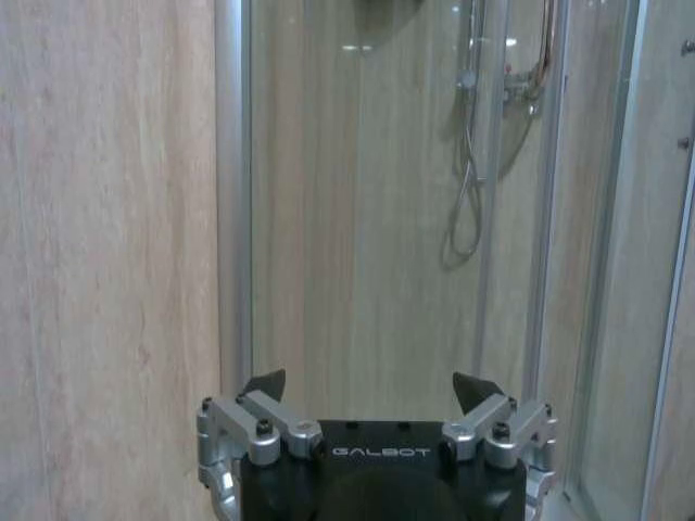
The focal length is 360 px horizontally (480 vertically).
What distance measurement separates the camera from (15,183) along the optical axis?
11.16 inches

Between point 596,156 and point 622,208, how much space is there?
0.192 meters

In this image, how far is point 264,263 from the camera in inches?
22.59

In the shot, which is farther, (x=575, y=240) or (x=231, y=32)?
(x=575, y=240)

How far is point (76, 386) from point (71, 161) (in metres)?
0.161

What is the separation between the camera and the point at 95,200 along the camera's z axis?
0.345m

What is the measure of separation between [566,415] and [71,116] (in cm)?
140.8

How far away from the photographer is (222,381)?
21.69 inches

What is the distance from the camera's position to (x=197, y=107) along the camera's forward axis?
0.469m

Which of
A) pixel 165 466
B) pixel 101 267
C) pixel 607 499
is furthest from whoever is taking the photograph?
pixel 607 499

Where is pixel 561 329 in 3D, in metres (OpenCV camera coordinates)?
(0.708, 0.171, 1.184)

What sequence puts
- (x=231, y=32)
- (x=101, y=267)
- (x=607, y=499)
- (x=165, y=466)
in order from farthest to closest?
1. (x=607, y=499)
2. (x=231, y=32)
3. (x=165, y=466)
4. (x=101, y=267)

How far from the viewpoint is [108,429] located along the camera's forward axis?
371 millimetres

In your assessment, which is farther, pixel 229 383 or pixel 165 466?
pixel 229 383

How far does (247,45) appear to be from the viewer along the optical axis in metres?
0.520

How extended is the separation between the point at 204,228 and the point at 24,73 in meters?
0.232

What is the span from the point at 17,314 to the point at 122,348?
10.4cm

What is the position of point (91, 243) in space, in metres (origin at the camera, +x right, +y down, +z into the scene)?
(-0.255, -0.013, 0.344)

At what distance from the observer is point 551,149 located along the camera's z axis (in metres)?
0.465

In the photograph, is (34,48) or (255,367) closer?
(34,48)

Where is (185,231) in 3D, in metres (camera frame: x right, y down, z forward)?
(-0.219, -0.030, 0.462)

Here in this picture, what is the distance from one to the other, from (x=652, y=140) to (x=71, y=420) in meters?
1.158

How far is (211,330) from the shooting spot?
0.520 metres
